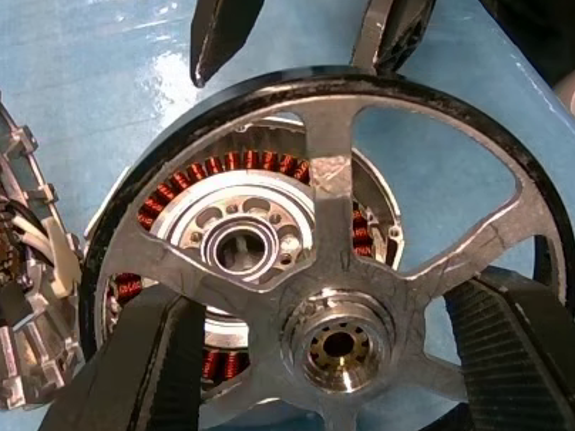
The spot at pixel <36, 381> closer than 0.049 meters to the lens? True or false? false
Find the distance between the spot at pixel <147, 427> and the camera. around 66 millimeters
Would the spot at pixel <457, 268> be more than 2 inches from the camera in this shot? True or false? true
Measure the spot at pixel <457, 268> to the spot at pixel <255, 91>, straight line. around 43 millimeters
